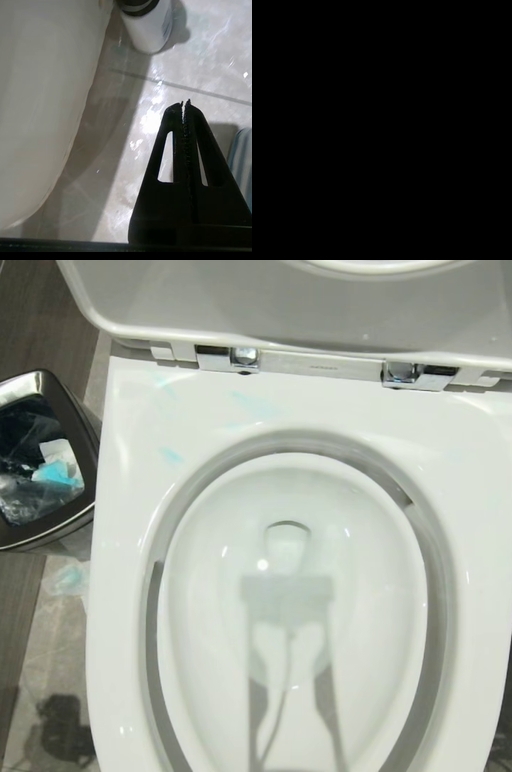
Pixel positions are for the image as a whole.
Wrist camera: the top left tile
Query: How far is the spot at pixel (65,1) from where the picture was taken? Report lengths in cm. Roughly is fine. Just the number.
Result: 29
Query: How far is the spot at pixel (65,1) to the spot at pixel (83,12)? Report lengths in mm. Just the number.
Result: 47
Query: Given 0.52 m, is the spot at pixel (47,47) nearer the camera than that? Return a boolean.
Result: True
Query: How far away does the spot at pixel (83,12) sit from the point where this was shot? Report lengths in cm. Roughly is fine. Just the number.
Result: 34
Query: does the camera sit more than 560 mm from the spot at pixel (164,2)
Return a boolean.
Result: False
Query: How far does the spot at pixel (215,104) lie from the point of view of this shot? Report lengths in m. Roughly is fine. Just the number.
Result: 0.37
